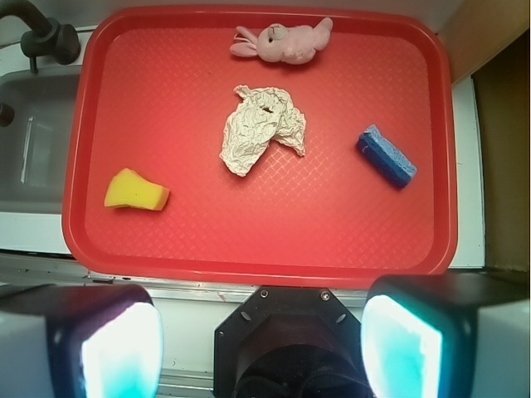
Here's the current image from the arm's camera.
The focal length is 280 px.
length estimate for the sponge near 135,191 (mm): 66
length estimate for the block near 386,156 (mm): 73
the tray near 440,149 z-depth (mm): 298
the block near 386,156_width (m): 0.031
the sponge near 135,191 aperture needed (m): 0.036
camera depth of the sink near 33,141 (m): 0.321
